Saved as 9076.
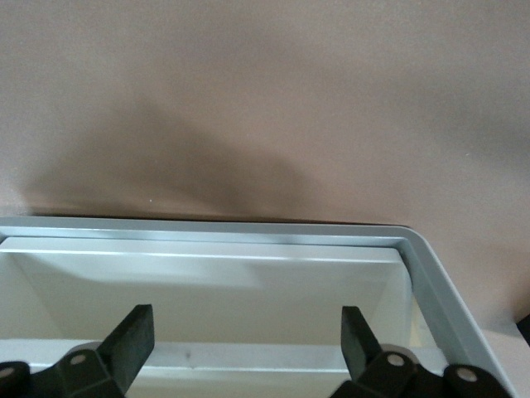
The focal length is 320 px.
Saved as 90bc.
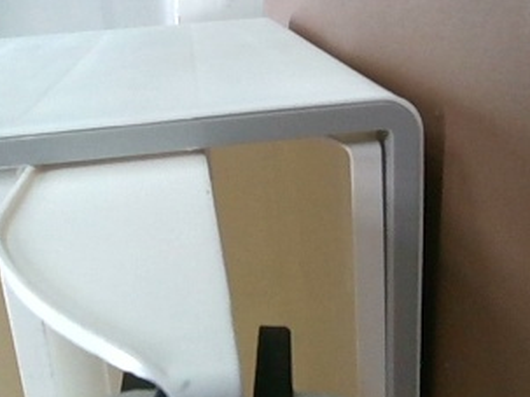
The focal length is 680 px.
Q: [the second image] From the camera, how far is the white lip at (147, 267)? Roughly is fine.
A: 18 centimeters
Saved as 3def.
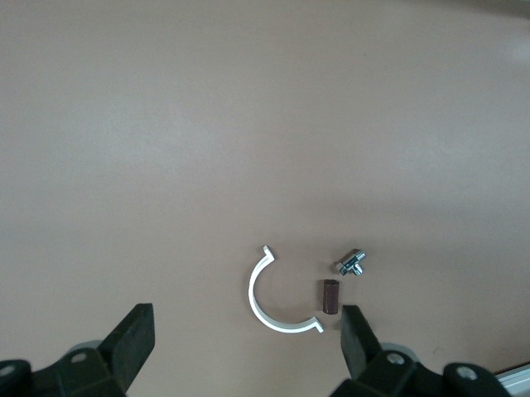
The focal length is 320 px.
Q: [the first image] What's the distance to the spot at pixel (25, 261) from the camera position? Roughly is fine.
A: 20 centimeters
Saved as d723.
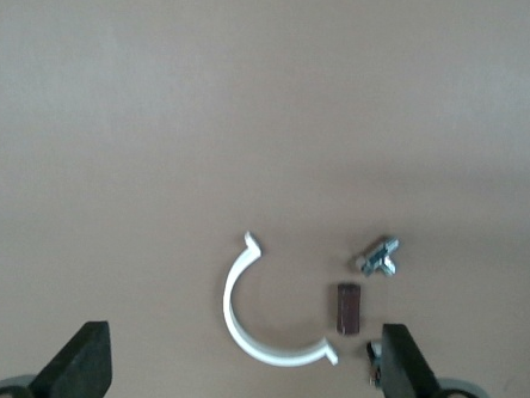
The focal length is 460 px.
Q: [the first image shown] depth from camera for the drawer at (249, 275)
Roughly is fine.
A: 20 centimeters
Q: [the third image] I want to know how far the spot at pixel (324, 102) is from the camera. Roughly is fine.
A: 59 centimeters
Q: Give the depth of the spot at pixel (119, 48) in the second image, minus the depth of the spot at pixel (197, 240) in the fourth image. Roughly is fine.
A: -18 centimeters
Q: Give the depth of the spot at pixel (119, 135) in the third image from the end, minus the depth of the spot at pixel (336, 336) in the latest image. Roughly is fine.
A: -38 centimeters
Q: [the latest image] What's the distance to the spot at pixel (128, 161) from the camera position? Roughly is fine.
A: 57 centimeters
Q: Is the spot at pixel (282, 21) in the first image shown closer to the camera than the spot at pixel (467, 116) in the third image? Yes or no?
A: yes
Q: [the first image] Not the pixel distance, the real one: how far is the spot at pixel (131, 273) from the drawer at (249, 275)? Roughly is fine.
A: 8 centimeters
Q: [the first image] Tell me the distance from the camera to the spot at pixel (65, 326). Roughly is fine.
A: 25 centimeters
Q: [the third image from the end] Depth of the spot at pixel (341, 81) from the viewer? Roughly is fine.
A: 28 centimeters
